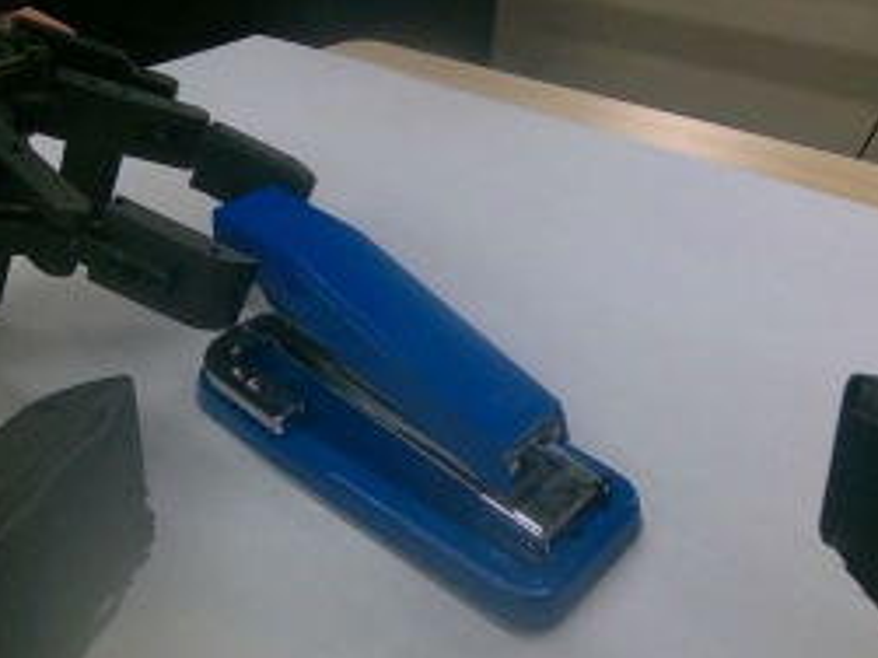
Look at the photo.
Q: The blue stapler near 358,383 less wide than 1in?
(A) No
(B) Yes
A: A
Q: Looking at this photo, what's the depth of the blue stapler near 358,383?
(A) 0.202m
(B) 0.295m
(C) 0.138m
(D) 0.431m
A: A
